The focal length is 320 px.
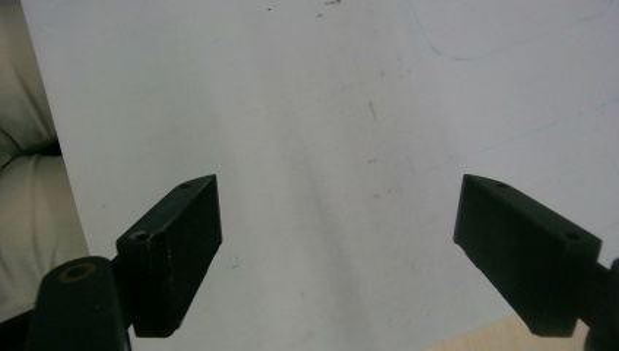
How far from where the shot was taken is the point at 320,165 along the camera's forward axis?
0.24 m

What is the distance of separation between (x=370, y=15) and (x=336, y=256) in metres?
0.19

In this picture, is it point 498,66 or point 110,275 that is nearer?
point 110,275

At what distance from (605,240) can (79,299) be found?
32.4 centimetres

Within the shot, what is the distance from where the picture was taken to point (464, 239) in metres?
0.10

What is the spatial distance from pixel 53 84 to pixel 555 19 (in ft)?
1.33

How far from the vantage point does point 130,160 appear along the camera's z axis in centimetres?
23.9

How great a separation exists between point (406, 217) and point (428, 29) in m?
0.15

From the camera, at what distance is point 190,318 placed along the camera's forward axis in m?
0.23

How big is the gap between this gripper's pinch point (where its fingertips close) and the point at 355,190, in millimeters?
130

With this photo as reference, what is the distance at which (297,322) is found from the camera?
228 millimetres

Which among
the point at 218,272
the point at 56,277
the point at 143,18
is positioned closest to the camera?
the point at 56,277

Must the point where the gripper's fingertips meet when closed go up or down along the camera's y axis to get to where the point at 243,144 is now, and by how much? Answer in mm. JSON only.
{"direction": "up", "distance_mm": 30}

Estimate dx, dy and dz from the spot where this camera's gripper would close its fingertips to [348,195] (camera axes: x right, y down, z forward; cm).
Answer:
(2.1, 0.9, 12.7)

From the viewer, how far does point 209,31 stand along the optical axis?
0.25 metres

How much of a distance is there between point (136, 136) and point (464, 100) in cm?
25.7

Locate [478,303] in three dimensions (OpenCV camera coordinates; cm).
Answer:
(12.5, 9.5, 23.2)

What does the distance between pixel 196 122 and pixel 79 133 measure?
0.09 metres

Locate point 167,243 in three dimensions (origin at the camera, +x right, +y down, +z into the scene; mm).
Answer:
(-31, 15, 69)

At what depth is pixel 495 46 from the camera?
256 millimetres

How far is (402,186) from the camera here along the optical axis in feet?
0.79

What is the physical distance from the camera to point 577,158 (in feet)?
0.81

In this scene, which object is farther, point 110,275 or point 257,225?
point 257,225

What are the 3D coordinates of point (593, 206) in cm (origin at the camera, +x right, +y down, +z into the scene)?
(21.9, 2.5, 24.3)

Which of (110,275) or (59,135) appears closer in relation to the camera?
(110,275)

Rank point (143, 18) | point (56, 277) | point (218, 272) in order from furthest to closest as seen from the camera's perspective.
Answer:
point (143, 18) > point (218, 272) > point (56, 277)

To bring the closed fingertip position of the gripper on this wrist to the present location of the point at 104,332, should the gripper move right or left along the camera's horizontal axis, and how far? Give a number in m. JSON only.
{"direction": "left", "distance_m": 0.040}
